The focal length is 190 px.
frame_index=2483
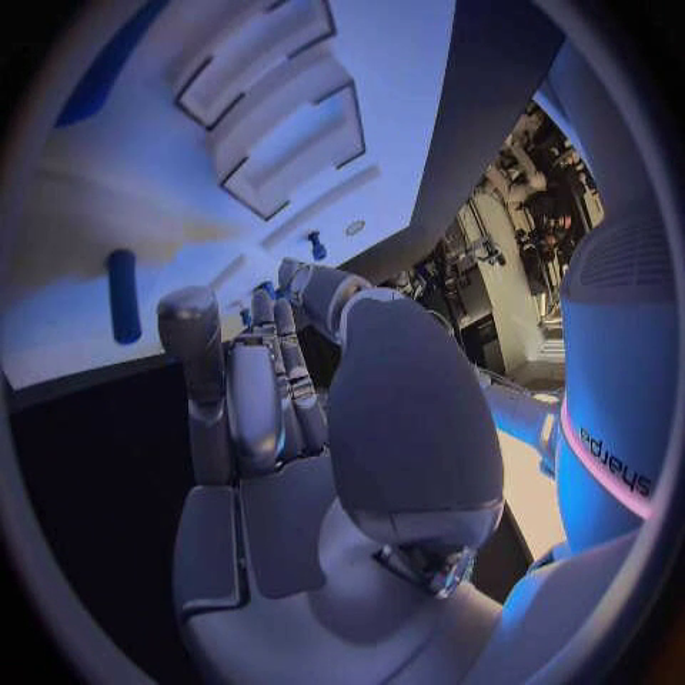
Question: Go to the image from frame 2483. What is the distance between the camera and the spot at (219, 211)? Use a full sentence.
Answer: The spot at (219, 211) sits 95 millimeters from the camera.

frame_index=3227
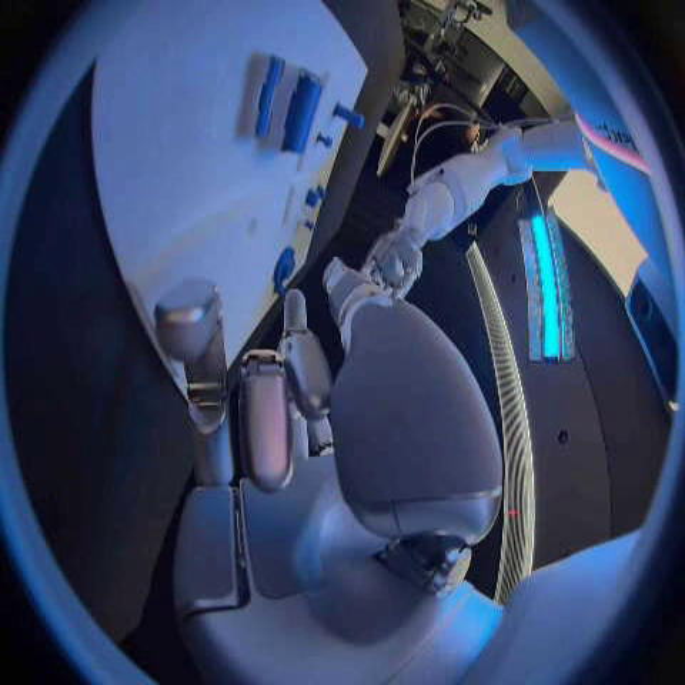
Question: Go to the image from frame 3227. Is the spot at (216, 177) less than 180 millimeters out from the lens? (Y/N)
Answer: Y

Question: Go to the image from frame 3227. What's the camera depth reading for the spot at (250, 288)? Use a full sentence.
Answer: The spot at (250, 288) sits 253 millimeters from the camera.

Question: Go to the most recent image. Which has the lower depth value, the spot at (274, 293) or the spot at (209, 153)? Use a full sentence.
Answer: Of the spot at (274, 293) and the spot at (209, 153), the one in front from the camera's view is the spot at (209, 153).

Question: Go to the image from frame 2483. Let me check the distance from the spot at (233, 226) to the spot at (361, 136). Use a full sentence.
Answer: distance from the spot at (233, 226) to the spot at (361, 136) is roughly 95 millimeters

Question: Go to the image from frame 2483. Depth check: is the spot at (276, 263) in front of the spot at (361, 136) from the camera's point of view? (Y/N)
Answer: N

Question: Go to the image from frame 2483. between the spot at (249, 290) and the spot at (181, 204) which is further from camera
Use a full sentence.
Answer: Of the pair the spot at (249, 290) and the spot at (181, 204), the one farther out is the spot at (249, 290).

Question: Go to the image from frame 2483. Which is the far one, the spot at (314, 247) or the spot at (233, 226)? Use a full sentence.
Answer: Between the spot at (233, 226) and the spot at (314, 247), the one that lies farther from the camera is the spot at (314, 247).

